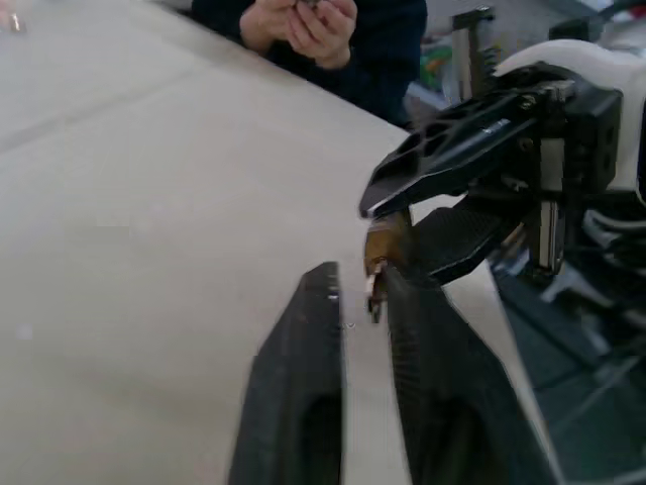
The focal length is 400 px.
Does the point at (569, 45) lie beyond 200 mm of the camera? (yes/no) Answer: No.
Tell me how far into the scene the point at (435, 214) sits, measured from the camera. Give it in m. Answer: 0.168 m.
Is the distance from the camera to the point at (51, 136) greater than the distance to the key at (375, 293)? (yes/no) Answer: Yes.
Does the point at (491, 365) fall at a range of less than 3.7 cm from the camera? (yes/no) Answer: No.
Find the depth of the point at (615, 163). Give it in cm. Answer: 14.1 cm.
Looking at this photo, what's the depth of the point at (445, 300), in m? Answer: 0.077 m.
